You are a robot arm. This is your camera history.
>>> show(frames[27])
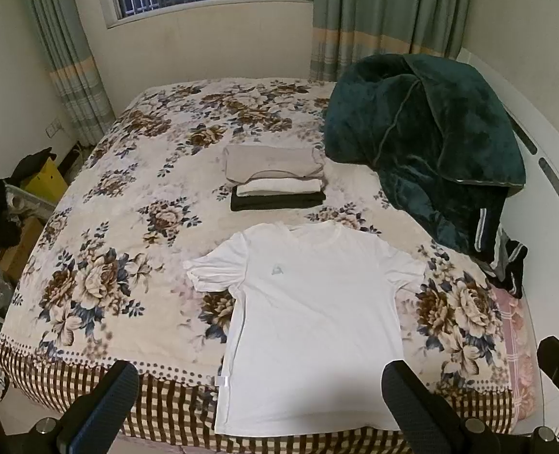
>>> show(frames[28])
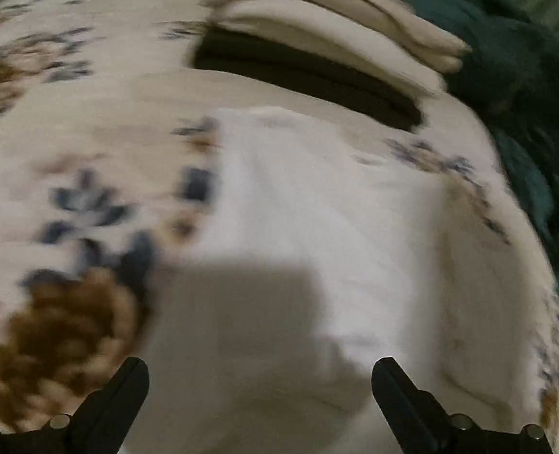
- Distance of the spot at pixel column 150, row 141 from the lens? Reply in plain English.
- I'd estimate 10.5 in.
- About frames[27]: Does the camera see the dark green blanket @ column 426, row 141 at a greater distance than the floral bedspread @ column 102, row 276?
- Yes
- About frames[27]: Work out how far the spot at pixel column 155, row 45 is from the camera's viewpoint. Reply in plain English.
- Its depth is about 66.8 in.
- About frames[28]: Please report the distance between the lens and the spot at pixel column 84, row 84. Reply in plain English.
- The depth is 11.4 in.
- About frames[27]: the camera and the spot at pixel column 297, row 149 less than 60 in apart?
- Yes
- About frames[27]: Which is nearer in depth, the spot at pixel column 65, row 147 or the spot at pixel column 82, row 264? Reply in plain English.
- The spot at pixel column 82, row 264 is closest.
